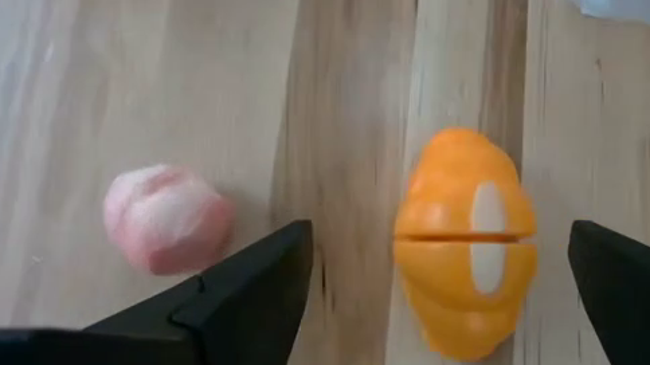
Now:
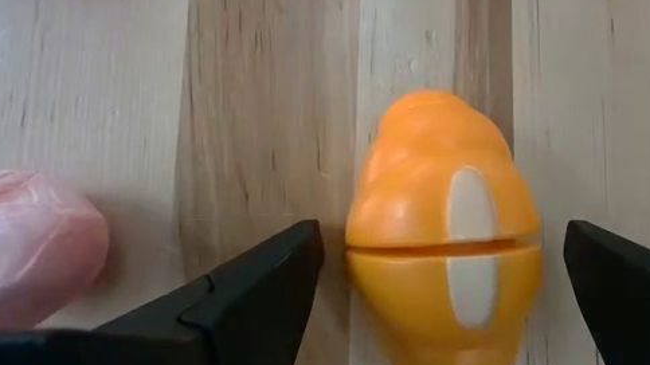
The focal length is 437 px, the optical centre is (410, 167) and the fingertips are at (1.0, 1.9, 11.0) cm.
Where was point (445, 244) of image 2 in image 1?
[469, 234]
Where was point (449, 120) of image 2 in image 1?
[474, 150]
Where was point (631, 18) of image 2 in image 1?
[618, 84]
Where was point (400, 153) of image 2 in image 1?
[438, 171]
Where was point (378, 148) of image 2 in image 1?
[421, 167]
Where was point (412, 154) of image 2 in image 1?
[447, 172]
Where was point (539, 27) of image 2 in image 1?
[545, 86]
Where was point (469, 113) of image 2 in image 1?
[489, 146]
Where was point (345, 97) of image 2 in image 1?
[398, 130]
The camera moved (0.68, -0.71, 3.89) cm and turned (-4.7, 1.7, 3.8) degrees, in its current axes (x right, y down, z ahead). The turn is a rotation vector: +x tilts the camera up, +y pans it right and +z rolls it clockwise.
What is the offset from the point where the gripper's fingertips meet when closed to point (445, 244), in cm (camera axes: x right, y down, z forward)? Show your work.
Match in image 1: (469, 234)
Lens distortion: small
With the camera's turn undone = (469, 234) rotated by (4.7, -1.7, -3.8) degrees = (458, 194)
Disparity in y = 194 - 244 = -50 px
Pixels from centre = 194 - 167 = 27 px
Depth = (focal length × move down - pixels from centre × move ahead) / disparity = (437 × (-0.71) - 27 × 3.89) / (-50) = (-310.27 - 105.03) / (-50) = -415.3 / (-50) = 8.3 cm
Right of the camera = (x - centre x) × depth / focal length = (445 - 410) × 8.3 / 437 = 0.7 cm
Down from the camera = (y - centre y) × depth / focal length = (244 - 167) × 8.3 / 437 = 1.5 cm
Offset = (right, down, depth) - fingertips = (0.7, 1.5, 8.3) - (1.0, 1.9, 11.0) = (-0.3, -0.4, -2.7) cm
Would the fingertips close on that exact spot? maybe
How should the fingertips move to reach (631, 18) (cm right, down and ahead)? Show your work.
Match in image 1: (618, 84)
Lens distortion: small
With the camera's turn undone = (618, 84) rotated by (4.7, -1.7, -3.8) degrees = (599, 34)
Disparity in x = 599 - 631 = -32 px
Pixels from centre = 599 - 410 = 189 px
Depth = (focal length × move right - pixels from centre × move ahead) / disparity = (437 × 0.68 - 189 × 3.89) / (-32) = (297.16 - 735.21) / (-32) = -438.05 / (-32) = 13.7 cm
Right of the camera = (x - centre x) × depth / focal length = (631 - 410) × 13.7 / 437 = 6.9 cm
Down from the camera = (y - centre y) × depth / focal length = (18 - 167) × 13.7 / 437 = -4.7 cm
Offset = (right, down, depth) - fingertips = (6.9, -4.7, 13.7) - (1.0, 1.9, 11.0) = (5.9, -6.6, 2.7) cm
Would the fingertips close on that exact spot? no
